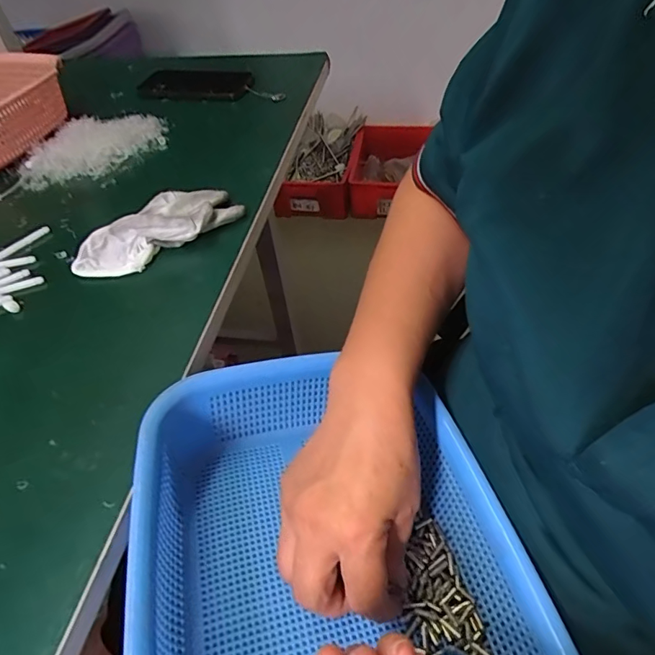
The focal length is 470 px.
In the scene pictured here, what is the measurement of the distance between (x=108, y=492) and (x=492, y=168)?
0.940 ft

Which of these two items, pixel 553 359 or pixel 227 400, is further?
pixel 227 400

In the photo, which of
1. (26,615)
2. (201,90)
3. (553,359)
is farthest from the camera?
(201,90)

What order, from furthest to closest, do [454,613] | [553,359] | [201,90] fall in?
[201,90] > [454,613] > [553,359]

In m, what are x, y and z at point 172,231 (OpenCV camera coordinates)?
(-0.140, -0.087, 0.429)

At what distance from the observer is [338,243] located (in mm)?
1616

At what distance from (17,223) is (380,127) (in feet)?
4.848

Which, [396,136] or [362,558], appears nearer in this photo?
[362,558]

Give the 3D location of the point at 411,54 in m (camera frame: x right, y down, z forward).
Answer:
(0.273, -0.885, 1.506)

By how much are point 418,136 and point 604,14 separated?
5.684 ft

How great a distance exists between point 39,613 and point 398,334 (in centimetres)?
25.3

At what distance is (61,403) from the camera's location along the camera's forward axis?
346 millimetres

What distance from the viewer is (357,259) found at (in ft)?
5.317

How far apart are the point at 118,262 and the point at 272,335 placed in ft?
2.447

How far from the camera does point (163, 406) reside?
32.2cm

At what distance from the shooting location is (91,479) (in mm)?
303

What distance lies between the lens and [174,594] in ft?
0.984

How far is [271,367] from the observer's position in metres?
0.359

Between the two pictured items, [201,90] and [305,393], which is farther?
[201,90]

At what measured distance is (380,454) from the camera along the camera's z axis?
27.8cm

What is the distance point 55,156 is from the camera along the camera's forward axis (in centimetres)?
54.4

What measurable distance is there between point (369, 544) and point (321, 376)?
0.466ft

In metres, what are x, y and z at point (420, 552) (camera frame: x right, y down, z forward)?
(0.064, 0.154, 0.324)
